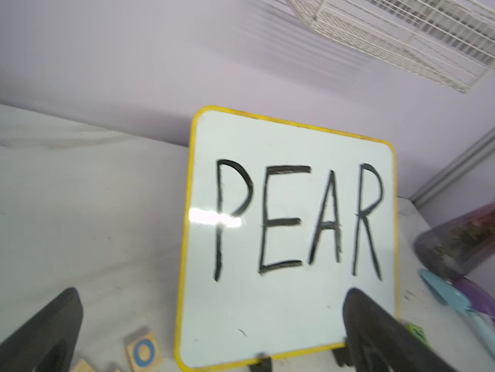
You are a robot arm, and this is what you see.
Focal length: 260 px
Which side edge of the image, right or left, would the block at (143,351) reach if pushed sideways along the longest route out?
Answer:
Right
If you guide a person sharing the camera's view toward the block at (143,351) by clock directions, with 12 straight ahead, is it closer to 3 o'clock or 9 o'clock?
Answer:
9 o'clock
